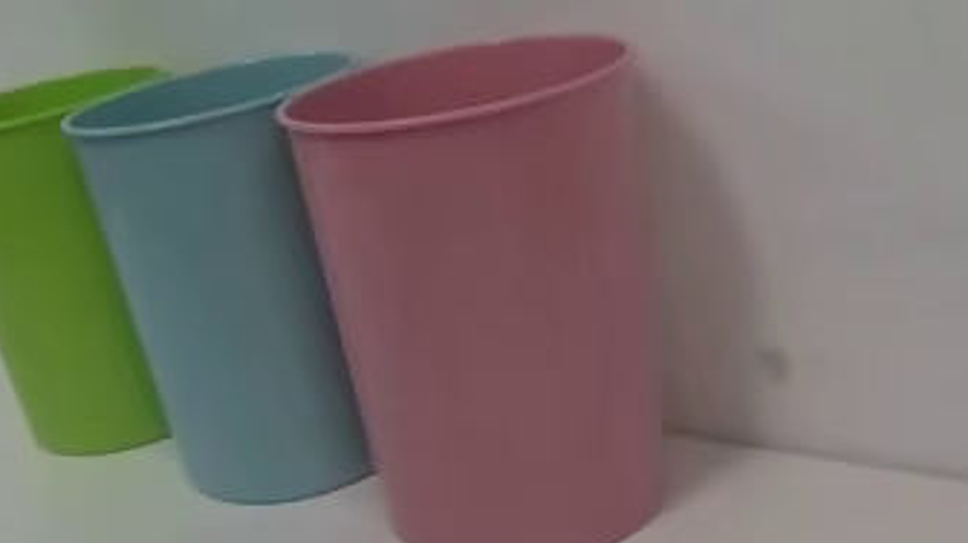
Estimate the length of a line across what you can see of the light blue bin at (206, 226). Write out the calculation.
Physical size ≈ 26.1 cm
Edges: (202, 74), (296, 497)
Apparent size = √((296 − 202)² + (497 − 74)²) = 433 px
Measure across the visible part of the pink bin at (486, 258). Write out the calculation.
Physical size ≈ 14.4 cm
Edges: (341, 328), (648, 286)
Apparent size = √((648 − 341)² + (328 − 286)²) = 310 px
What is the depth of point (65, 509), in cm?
69.1
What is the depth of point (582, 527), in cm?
54.2
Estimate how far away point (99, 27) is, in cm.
77.6
